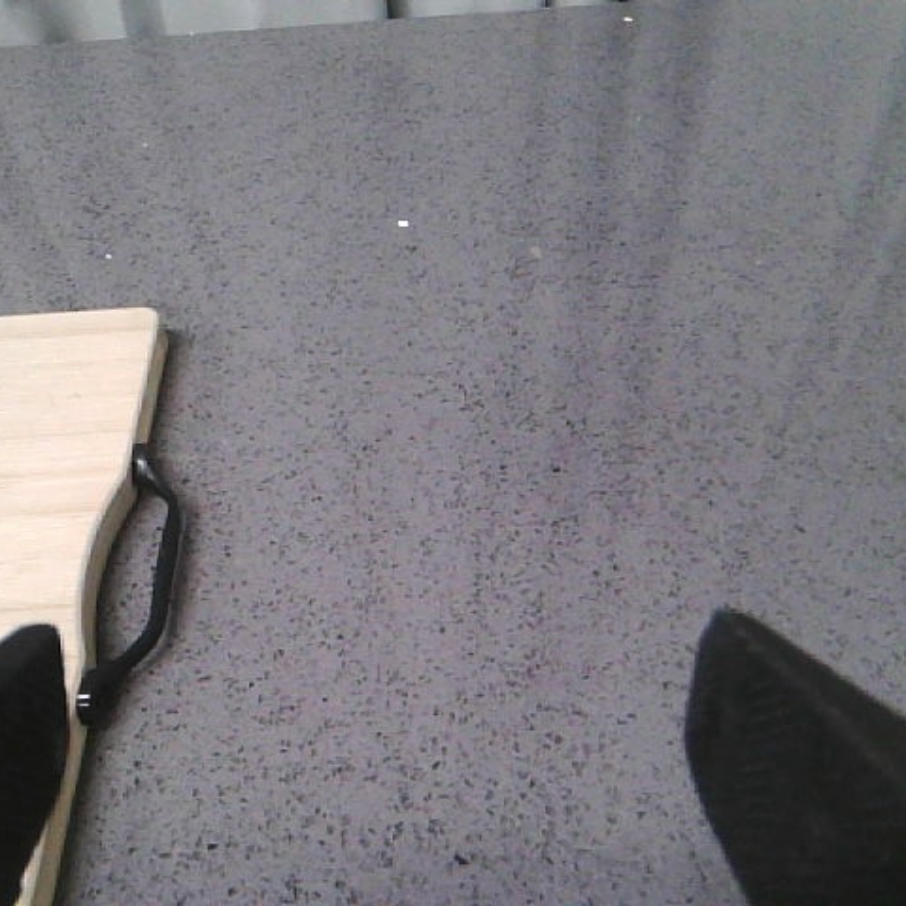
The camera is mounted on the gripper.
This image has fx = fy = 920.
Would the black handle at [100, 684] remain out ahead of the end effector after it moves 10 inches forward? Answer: no
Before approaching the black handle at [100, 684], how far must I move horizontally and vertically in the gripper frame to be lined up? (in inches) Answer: 3.6 inches to the left / 4.3 inches down
